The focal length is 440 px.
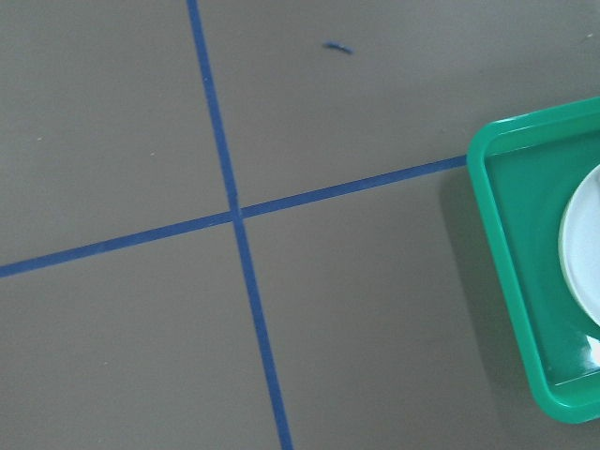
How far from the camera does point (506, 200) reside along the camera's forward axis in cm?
38.8

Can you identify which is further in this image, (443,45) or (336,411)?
(443,45)

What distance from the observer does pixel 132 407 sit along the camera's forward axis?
1.231ft

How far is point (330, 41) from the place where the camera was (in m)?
0.402

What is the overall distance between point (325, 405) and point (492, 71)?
13.21 inches

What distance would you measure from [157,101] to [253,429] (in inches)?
11.92

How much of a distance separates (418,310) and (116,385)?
270 mm

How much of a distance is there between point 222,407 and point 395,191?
24.2cm

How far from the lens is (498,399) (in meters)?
0.379

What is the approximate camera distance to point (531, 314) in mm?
380

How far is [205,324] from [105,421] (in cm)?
11.8

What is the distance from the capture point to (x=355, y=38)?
40.2 cm

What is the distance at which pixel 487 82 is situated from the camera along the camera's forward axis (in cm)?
39.9

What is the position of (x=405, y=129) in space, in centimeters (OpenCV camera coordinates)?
(9.5, -8.9, 39.6)

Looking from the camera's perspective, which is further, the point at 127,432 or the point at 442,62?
the point at 442,62

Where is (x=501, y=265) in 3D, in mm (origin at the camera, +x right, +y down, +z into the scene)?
(165, 31, 358)

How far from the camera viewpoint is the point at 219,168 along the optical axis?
1.288ft

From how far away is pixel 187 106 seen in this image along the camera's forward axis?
1.302 ft

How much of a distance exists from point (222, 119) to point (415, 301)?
0.238 m

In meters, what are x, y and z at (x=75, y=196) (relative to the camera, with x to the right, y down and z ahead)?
(-0.201, -0.028, 0.390)
